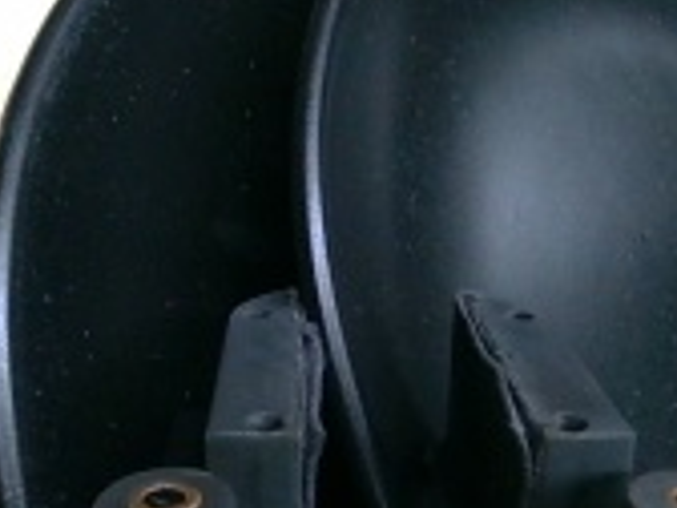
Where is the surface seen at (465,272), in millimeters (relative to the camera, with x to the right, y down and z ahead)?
(21, 3, 143)

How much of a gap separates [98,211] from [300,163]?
1.15 inches

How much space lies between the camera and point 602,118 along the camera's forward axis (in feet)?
0.608

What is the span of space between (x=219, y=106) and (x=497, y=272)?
0.059 meters

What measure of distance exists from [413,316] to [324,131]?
0.028 metres

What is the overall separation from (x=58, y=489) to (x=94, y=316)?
18 millimetres

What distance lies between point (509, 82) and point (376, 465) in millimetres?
105

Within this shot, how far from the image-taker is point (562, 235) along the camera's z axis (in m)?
0.168

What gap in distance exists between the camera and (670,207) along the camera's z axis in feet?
0.607

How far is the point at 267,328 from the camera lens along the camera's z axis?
0.093m

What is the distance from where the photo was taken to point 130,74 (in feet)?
0.336

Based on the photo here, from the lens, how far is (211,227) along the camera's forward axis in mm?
108

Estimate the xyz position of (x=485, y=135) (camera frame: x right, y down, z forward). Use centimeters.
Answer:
(2.7, -2.2, 16.7)

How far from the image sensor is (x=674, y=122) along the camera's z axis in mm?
195

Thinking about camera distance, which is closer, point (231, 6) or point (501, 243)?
point (231, 6)

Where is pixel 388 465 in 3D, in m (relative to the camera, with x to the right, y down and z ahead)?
(0.005, 0.023, 0.093)

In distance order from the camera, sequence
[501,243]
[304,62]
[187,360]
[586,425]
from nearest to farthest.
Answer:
[586,425] → [187,360] → [304,62] → [501,243]

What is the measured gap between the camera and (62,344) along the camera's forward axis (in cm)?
8.7

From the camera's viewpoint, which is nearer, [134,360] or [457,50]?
[134,360]

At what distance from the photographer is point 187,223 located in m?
0.104

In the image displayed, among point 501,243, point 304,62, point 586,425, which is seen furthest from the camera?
point 501,243

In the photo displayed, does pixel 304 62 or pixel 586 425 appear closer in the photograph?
pixel 586 425
